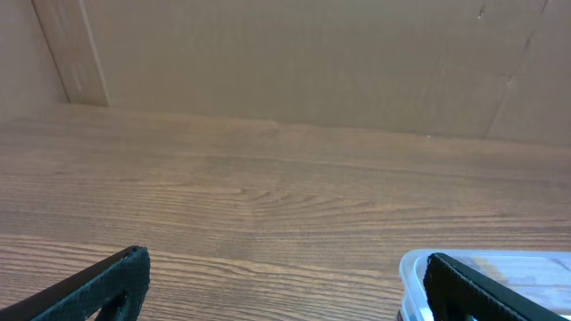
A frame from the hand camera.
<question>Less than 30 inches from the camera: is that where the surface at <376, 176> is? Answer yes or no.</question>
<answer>yes</answer>
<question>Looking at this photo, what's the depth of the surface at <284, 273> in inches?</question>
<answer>11</answer>
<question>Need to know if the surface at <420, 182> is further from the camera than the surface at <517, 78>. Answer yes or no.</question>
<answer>no</answer>
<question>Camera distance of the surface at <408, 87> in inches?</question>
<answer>22</answer>
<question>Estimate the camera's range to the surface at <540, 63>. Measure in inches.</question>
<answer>21</answer>
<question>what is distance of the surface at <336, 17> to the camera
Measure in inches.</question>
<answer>20</answer>
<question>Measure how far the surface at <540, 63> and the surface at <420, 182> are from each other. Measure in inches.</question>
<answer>14</answer>
